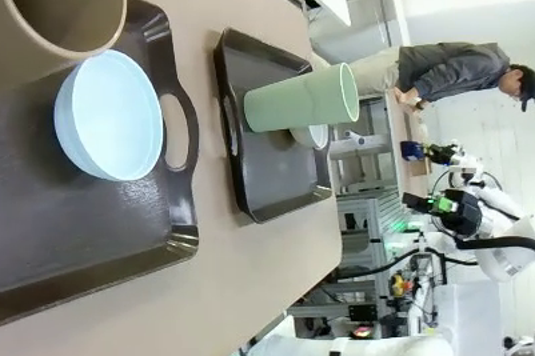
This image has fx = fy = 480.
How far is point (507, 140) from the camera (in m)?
4.129
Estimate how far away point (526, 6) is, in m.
3.331
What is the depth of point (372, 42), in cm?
365.8
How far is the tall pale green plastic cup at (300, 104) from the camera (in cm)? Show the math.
True size ≈ 7.2 cm
Opposite edges: (298, 77), (303, 126)
Apparent size = √((303 − 298)² + (126 − 77)²) = 49 px
Depth = focal length × true size / apparent size = 480 × 7.2 / 49 = 70.5 cm
